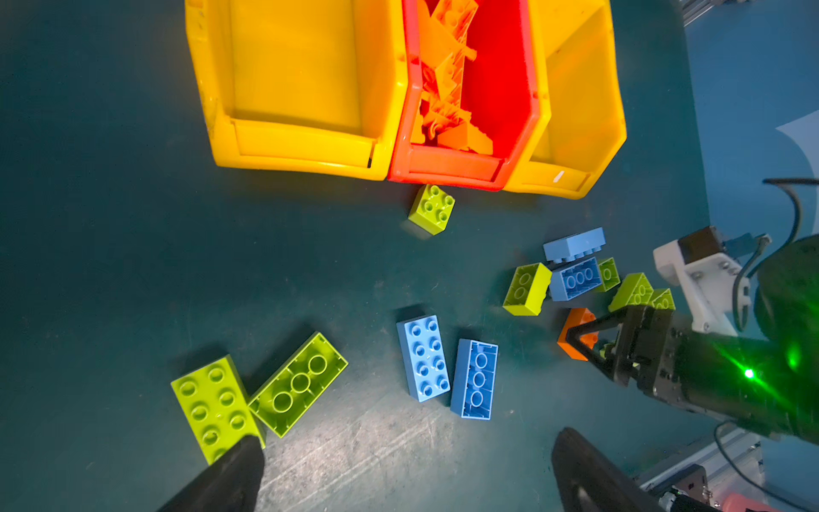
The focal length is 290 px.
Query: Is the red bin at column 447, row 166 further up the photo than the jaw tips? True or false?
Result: True.
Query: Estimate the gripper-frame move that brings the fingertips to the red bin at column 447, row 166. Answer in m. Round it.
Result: Right 0.04 metres, up 0.06 metres, forward 0.19 metres.
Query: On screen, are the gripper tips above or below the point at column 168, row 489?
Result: Above.
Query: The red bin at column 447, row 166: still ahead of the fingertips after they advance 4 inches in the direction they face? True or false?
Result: True.
